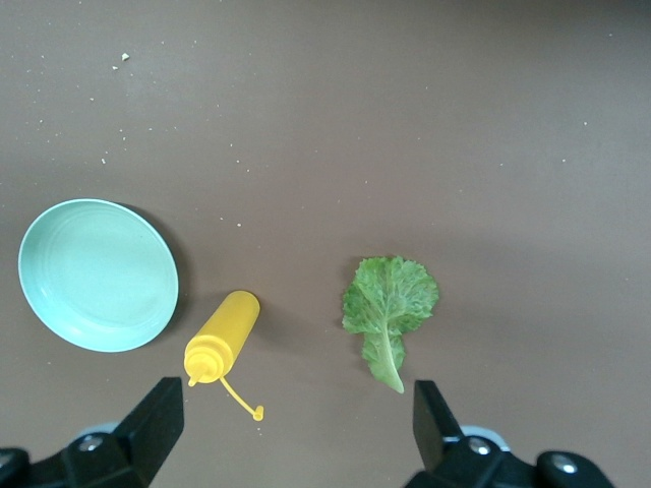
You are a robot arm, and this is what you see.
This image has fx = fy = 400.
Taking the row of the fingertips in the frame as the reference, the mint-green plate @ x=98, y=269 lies above it.
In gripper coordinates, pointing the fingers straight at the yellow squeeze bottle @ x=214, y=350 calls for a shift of 90 mm left and 56 mm down.
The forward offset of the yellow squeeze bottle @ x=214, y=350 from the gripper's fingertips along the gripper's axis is 184 mm.
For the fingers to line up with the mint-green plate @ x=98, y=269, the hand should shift 279 mm left.
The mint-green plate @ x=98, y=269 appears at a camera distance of 498 mm.
